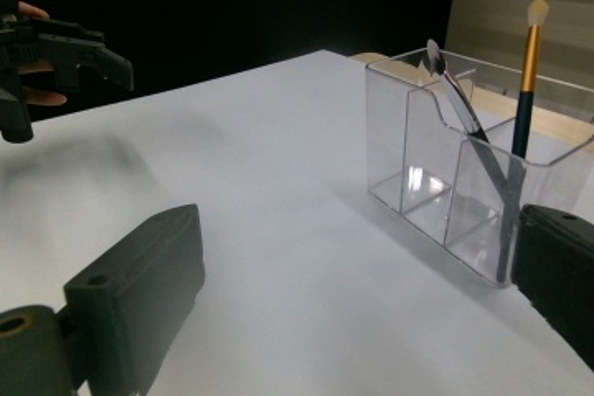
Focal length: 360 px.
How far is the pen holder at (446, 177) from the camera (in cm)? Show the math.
Actual span ≈ 13.0 cm
Opposite edges: (367, 141), (578, 196)
Span in the image = sqrt((578 - 367)^2 + (196 - 141)^2) = 218 px
Depth = focal length * actual span / span in the image = 360 * 13.0 / 218 = 21.5 cm
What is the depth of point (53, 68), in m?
0.313
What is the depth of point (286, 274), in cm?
22.6
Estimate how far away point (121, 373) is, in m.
0.061
